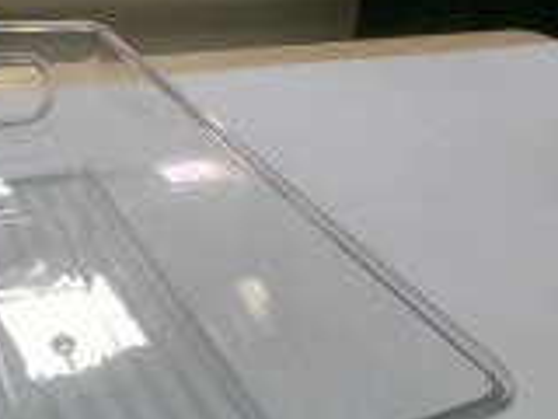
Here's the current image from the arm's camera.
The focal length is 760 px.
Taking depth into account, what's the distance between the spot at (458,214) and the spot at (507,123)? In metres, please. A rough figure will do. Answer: 0.15 m.
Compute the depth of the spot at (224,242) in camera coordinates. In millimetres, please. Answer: 241 mm.
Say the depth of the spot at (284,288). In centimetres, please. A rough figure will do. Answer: 21 cm.
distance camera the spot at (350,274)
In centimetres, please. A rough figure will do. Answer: 18 cm.
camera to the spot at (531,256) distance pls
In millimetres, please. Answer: 337 mm.
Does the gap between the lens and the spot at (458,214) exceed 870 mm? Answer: No.
